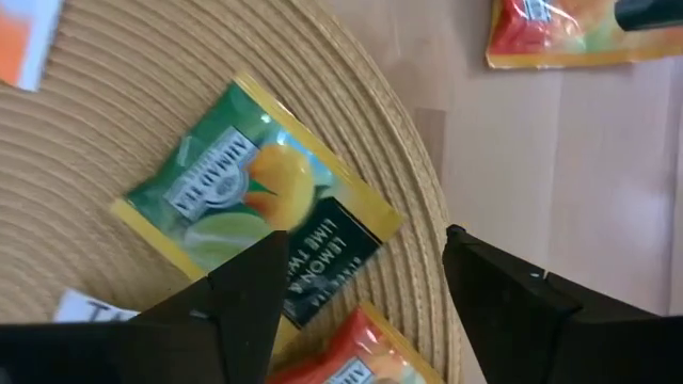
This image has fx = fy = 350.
**Using depth, how far is the orange sachet located at (347, 347) from point (276, 37)?**
Around 4.3 inches

**From this vantage point, how far off is point (343, 168)?**
Around 4.8 inches

**Camera-to-orange sachet located at (347, 347) range?**
Around 4.6 inches

**depth of point (573, 297)**
Around 2.5 inches

